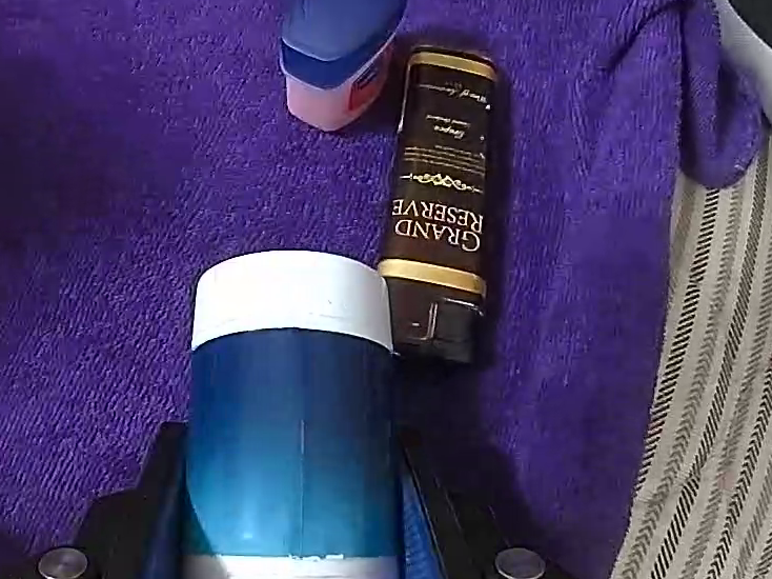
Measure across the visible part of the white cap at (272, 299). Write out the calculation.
Real size ≈ 3.2 cm
Edge pixels: (196, 299), (387, 300)
Apparent size = √((387 - 196)² + (300 - 299)²) = 191 px
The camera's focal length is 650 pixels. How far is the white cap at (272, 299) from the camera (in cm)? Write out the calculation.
Distance = focal length × real size / apparent size = 650 × 3.2 / 191 = 10.9 cm
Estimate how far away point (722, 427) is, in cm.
13.0
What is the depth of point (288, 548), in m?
0.088
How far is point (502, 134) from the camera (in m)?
0.148
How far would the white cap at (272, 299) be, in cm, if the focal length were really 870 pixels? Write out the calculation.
Distance = focal length × real size / apparent size = 870 × 3.2 / 191 = 14.6 cm
